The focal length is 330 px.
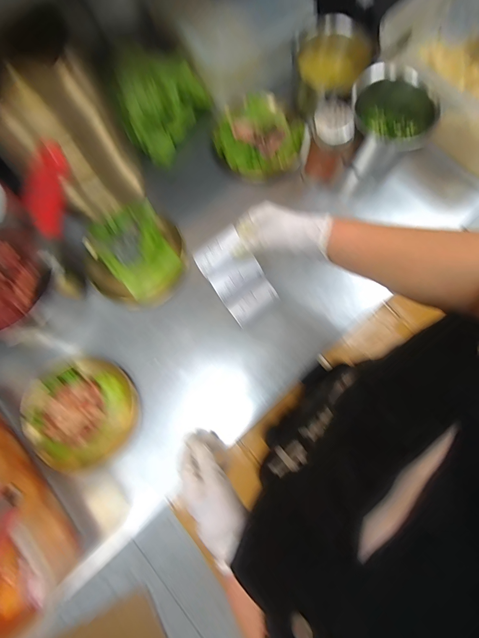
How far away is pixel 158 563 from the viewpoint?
116.9 centimetres

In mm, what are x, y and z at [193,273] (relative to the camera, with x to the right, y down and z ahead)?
(-77, -77, 553)

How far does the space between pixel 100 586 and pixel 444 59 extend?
1795 millimetres

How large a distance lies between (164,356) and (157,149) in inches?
14.74

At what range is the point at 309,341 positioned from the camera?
0.54 meters

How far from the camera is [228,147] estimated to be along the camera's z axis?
595 mm

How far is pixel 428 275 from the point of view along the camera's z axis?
0.34 meters

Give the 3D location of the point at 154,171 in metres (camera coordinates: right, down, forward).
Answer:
(-0.154, -0.267, 0.601)

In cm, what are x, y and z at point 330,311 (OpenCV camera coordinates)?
(14.9, -1.2, 54.1)

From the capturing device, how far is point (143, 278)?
54.8 centimetres

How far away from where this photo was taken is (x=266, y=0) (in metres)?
0.64

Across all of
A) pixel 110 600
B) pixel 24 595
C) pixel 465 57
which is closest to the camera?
pixel 24 595

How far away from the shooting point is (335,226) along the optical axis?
0.39m

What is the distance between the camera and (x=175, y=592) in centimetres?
116.2

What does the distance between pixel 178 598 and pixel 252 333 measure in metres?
1.17

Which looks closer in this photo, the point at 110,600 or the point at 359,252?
the point at 359,252

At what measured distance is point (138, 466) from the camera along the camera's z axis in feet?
1.62

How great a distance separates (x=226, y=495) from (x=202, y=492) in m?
0.03

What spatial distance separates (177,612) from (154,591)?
10.5 cm

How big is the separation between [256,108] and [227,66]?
0.09 metres

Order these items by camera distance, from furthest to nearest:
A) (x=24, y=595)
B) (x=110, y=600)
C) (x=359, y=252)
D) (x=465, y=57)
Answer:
(x=110, y=600) > (x=465, y=57) > (x=24, y=595) > (x=359, y=252)

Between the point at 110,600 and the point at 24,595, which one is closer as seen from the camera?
the point at 24,595
